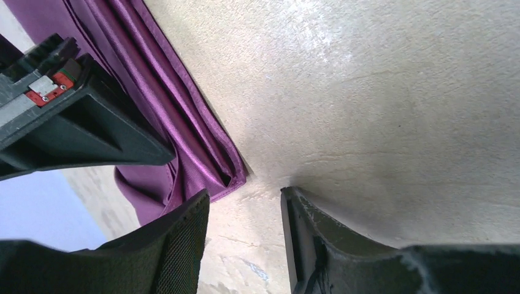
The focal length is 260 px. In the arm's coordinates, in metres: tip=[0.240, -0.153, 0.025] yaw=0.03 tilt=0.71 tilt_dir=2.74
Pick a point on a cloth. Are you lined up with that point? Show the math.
Cloth: at (113, 27)
Going straight down, the gripper lands at: (267, 179)
Gap right in the picture ≈ -0.109 m
Gap up in the picture ≈ 0.078 m
Picture right, in the arm's axes = (cos(yaw), sin(yaw)) = (cos(0.03), sin(0.03)) = (1.000, 0.030)
Picture up, in the arm's axes = (-sin(yaw), cos(yaw)) = (-0.030, 1.000)
Move = gap right · picture right + gap up · picture up = -0.109 · (1.000, 0.030) + 0.078 · (-0.030, 1.000) = (-0.111, 0.075) m
New position = tip + move = (0.240, -0.153) + (-0.111, 0.075) = (0.129, -0.078) m
Distance to move = √((-0.111)² + 0.075²) = 0.134 m
Lined up (within 0.02 m)? 0.134 ≥ 0.02, so no
